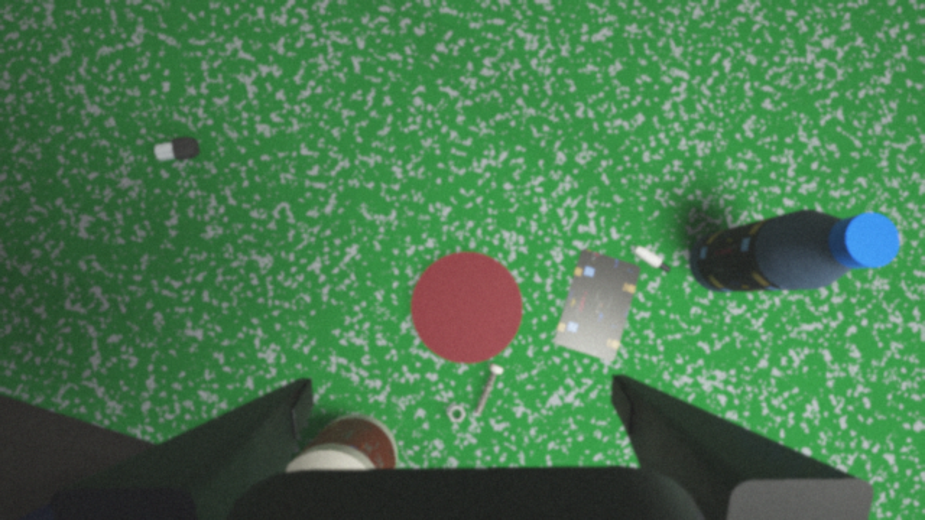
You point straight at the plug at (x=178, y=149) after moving 0.24 metres to the left and 0.05 metres up.
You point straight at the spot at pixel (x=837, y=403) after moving 0.32 metres to the right and 0.16 metres down.
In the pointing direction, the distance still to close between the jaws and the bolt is 0.25 metres.
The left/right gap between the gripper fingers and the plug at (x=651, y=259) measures 0.16 metres to the right.
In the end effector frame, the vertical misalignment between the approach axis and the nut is 0.16 metres down.
